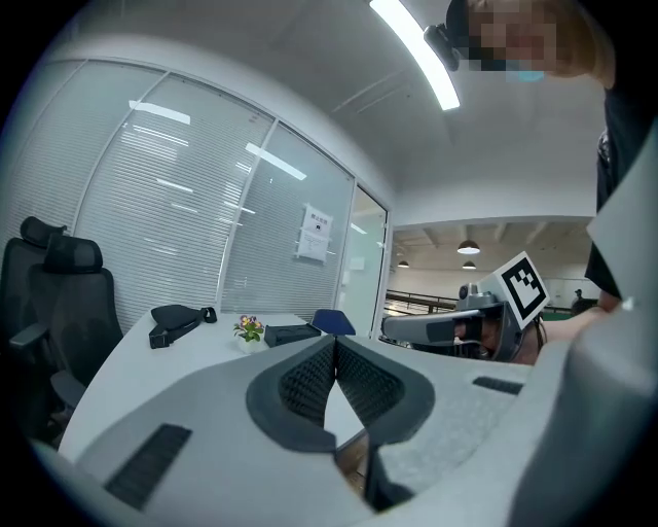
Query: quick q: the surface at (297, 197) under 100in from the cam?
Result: yes
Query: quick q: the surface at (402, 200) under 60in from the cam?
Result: no
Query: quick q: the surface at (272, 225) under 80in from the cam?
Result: yes
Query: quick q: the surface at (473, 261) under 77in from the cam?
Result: no
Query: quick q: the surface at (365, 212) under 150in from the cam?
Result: yes
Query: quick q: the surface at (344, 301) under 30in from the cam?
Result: no
